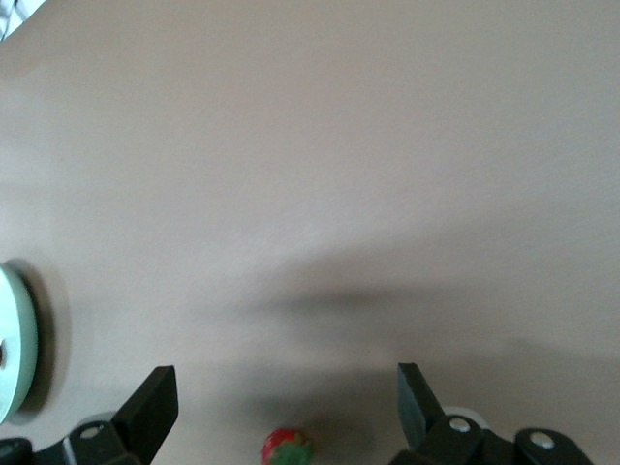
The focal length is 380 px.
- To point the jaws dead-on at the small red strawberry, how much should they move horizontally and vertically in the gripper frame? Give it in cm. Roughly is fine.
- 0 centimetres left, then 9 centimetres down.
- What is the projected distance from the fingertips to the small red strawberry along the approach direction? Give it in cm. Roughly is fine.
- 7 centimetres.
